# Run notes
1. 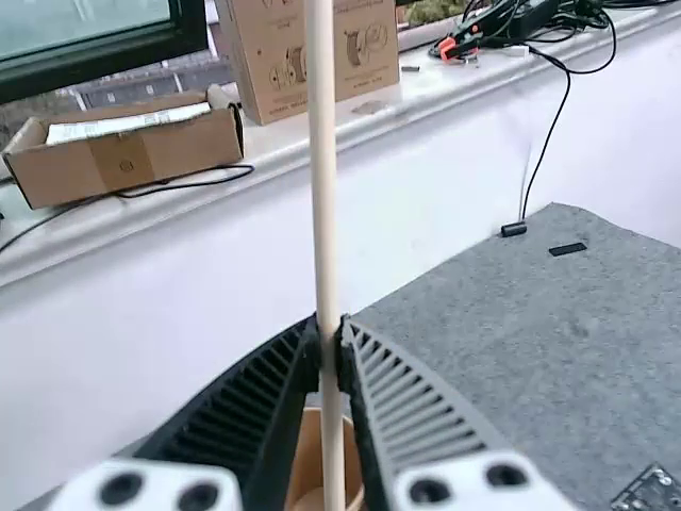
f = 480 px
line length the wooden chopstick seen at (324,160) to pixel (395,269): 542 mm
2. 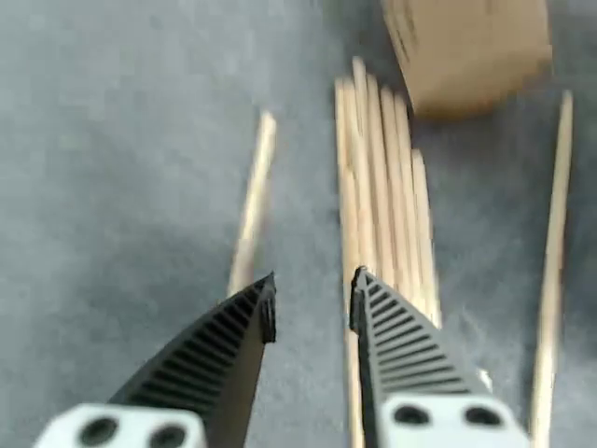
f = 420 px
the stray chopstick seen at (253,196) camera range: 215 mm
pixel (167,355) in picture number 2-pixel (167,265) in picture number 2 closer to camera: pixel (167,355) in picture number 2
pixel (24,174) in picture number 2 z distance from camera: 259 mm
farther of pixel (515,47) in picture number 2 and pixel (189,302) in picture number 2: pixel (189,302) in picture number 2
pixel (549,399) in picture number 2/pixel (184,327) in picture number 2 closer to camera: pixel (549,399) in picture number 2
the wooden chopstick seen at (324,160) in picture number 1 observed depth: 118 mm
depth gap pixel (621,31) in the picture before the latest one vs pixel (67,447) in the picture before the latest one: 217 mm
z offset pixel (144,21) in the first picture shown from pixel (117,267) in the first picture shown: 277 mm
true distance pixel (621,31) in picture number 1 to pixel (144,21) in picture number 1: 704 mm
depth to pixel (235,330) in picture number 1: 544 mm
